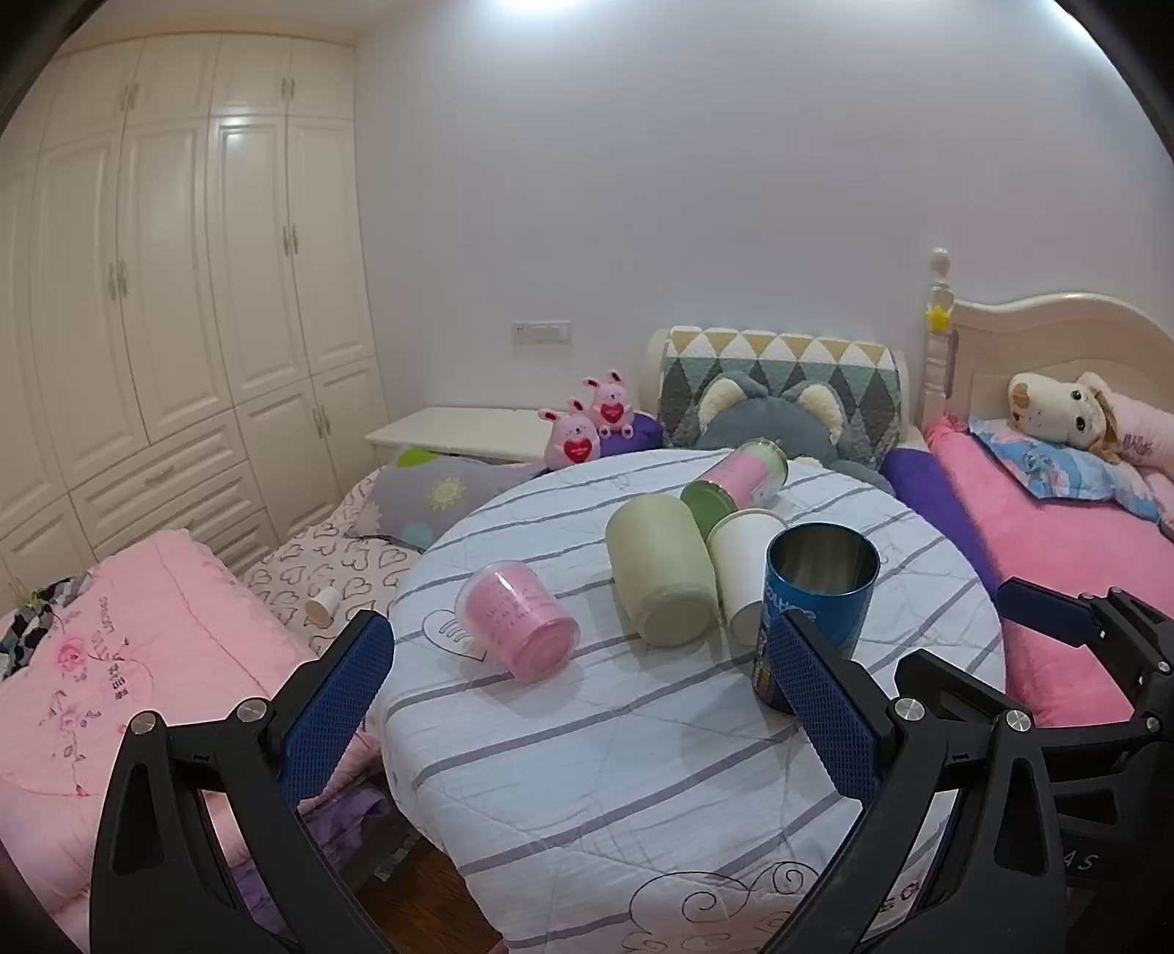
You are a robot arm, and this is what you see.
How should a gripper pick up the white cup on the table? Gently, without squeezing its sides hard
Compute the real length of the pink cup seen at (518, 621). 8.8cm
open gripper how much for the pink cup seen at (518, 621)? 5.8cm
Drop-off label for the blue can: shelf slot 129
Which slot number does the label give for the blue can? Slot 129
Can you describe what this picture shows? A gripper reaches toward a cloth-covered table holding several cups and cans, in a bedroom with pink bedding, stuffed toys and cream wardrobes.
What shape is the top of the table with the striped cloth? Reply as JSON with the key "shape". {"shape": "round"}
